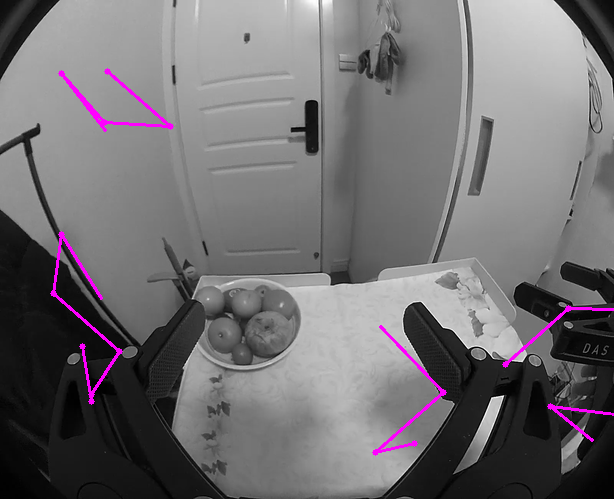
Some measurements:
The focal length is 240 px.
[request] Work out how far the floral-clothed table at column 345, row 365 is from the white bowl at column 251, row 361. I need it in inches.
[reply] 5.7 inches
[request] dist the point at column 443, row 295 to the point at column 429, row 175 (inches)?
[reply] 11.6 inches
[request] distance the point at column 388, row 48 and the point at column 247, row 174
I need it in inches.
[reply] 36.0 inches
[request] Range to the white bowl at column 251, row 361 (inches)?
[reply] 12.2 inches
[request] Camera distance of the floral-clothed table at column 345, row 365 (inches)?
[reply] 12.8 inches
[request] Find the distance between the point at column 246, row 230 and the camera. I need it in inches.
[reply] 54.3 inches
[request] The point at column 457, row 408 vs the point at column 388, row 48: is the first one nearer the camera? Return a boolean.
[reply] true
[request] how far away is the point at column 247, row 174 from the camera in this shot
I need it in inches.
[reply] 46.9 inches
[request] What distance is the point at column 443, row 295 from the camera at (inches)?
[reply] 17.0 inches
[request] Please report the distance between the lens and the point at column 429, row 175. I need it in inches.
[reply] 20.7 inches
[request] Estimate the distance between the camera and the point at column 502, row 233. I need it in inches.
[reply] 21.3 inches
